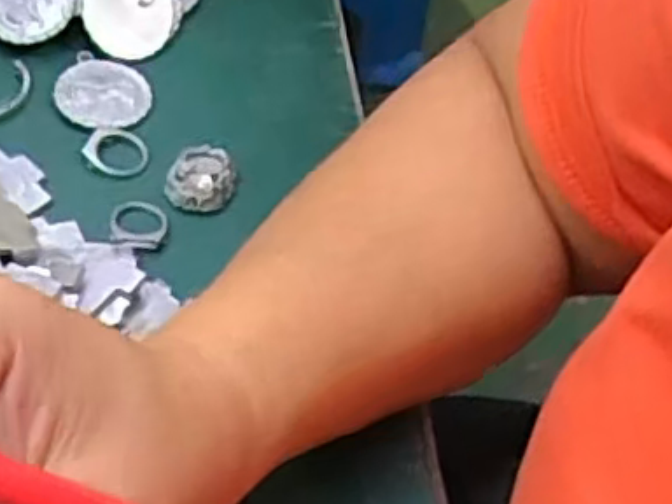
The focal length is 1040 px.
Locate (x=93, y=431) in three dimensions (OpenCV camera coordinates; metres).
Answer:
(-0.047, 0.035, 0.196)

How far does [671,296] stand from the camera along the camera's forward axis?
0.242 meters

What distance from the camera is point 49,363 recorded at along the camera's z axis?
0.631 ft

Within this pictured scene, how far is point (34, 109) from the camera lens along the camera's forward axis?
0.397 meters

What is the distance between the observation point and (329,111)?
42.0cm

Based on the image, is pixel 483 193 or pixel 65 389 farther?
pixel 483 193

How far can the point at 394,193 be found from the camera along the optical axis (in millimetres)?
307

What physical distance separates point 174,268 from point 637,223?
0.150m

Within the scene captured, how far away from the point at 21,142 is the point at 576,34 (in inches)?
7.87

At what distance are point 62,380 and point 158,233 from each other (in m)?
0.177

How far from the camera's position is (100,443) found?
197 millimetres

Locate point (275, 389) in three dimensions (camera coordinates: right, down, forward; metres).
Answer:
(-0.015, 0.033, 0.251)

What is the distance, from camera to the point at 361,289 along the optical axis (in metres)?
0.280

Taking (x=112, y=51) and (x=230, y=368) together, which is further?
(x=112, y=51)

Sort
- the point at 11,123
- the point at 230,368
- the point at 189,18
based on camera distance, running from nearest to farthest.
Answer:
the point at 230,368 → the point at 11,123 → the point at 189,18

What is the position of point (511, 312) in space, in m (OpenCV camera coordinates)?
(0.051, 0.018, 0.322)

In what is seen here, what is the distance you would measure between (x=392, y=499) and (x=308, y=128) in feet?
0.515

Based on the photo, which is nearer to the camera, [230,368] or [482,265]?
[230,368]

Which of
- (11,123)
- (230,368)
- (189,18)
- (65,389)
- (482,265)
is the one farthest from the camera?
(189,18)

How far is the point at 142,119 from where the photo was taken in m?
0.401

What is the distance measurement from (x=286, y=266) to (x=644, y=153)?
0.303ft

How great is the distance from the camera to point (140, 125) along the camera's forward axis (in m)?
0.399

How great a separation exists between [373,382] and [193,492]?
3.39 inches
